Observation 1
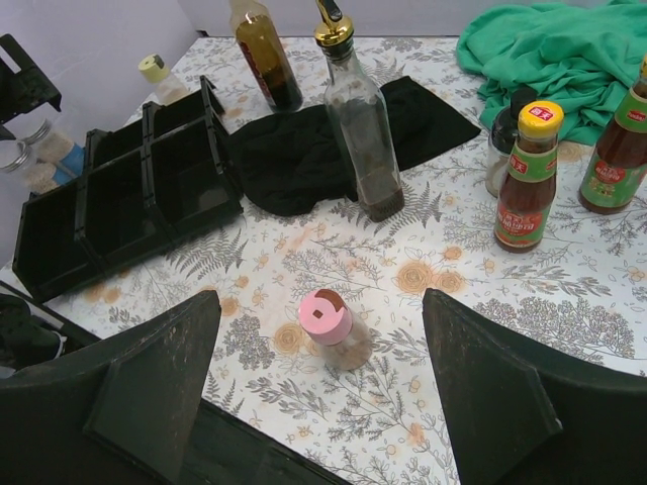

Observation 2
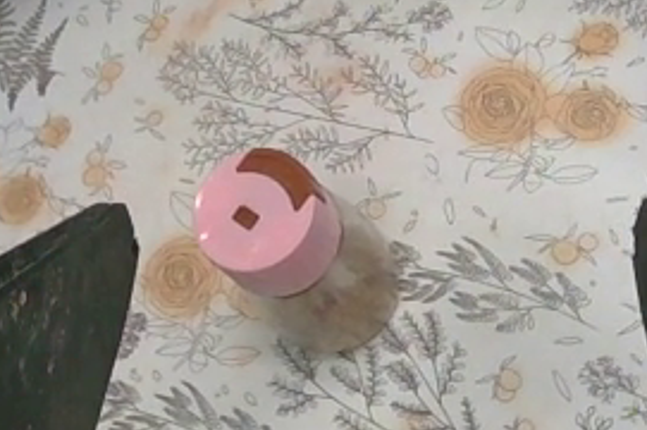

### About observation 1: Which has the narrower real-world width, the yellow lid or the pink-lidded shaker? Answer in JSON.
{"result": "yellow lid"}

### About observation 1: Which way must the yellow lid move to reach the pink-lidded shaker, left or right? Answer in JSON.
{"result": "left"}

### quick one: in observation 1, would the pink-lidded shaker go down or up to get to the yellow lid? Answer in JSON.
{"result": "up"}

